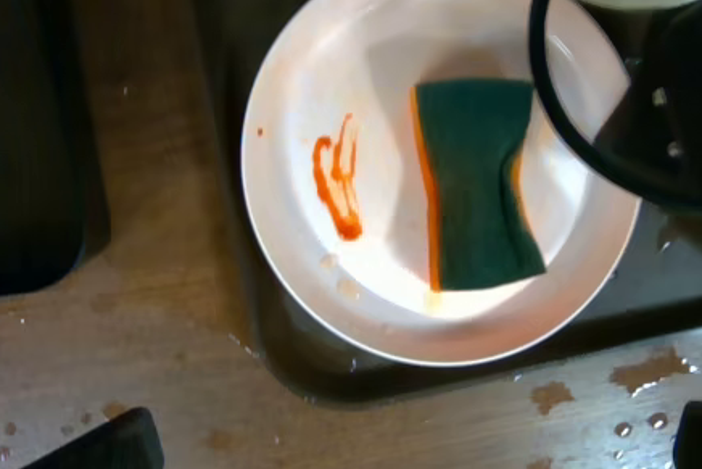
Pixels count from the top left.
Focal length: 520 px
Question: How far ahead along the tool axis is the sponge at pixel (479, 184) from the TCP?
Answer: Around 14.5 cm to go.

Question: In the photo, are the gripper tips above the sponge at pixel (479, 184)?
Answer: No.

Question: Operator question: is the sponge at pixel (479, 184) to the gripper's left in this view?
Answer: No.

